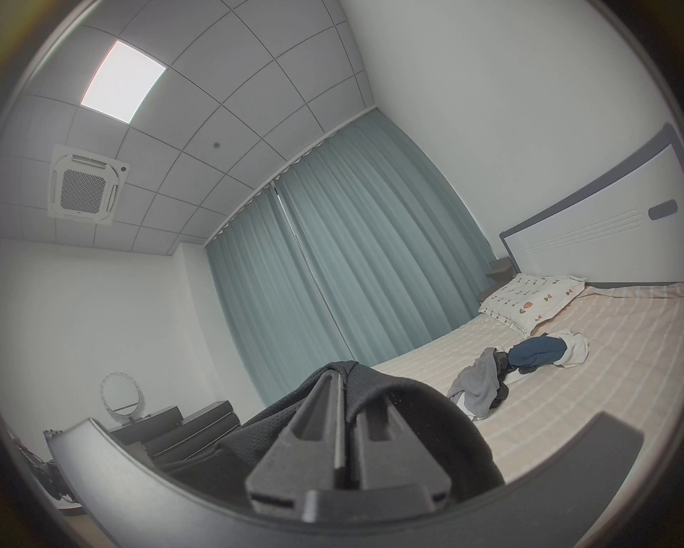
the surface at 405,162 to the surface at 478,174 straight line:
0.9 meters.
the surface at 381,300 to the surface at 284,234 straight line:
1.4 meters.
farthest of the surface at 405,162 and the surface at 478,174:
The surface at 405,162.
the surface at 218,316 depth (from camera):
2.4 meters.
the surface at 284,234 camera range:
2.2 meters.
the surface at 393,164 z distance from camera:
1.8 meters.
